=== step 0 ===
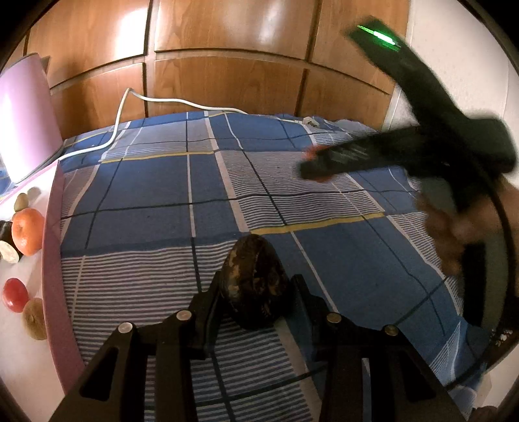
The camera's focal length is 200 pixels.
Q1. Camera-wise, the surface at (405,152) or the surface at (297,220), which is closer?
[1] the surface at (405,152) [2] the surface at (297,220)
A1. [1] the surface at (405,152)

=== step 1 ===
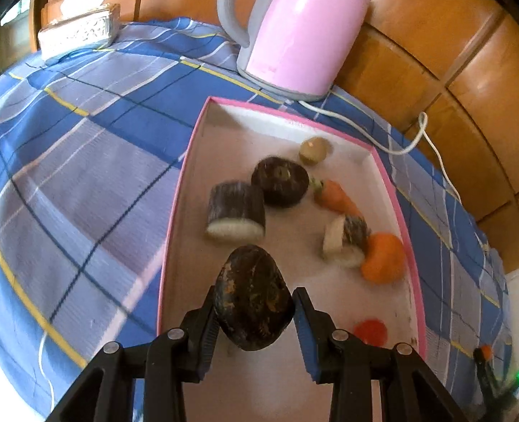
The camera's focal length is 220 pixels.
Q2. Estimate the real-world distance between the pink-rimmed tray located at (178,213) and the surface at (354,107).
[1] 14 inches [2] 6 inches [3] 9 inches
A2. [1] 14 inches

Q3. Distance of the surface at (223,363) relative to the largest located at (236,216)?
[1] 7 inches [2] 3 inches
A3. [2] 3 inches

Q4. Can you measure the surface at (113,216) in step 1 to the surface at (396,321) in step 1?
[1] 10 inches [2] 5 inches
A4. [1] 10 inches

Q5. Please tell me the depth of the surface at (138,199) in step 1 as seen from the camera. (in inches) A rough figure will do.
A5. 6 inches

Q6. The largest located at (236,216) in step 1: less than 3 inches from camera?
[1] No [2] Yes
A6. [1] No

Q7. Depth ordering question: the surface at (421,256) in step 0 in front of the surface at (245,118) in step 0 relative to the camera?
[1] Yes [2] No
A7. [1] Yes

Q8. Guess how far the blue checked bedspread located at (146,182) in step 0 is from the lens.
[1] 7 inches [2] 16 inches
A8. [1] 7 inches

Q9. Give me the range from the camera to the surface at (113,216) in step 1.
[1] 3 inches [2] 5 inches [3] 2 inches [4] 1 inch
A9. [2] 5 inches

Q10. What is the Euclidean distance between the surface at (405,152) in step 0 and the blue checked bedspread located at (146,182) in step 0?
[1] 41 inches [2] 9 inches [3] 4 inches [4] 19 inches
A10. [2] 9 inches

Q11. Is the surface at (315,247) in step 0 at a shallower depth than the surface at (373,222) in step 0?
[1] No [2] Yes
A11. [2] Yes

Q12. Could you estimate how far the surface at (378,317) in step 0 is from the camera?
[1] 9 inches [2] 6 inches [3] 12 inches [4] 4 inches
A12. [4] 4 inches

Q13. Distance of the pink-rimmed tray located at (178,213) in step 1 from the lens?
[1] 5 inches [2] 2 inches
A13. [1] 5 inches

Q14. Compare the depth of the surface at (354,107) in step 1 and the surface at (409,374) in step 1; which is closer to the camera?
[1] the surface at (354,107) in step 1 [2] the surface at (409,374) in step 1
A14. [2] the surface at (409,374) in step 1

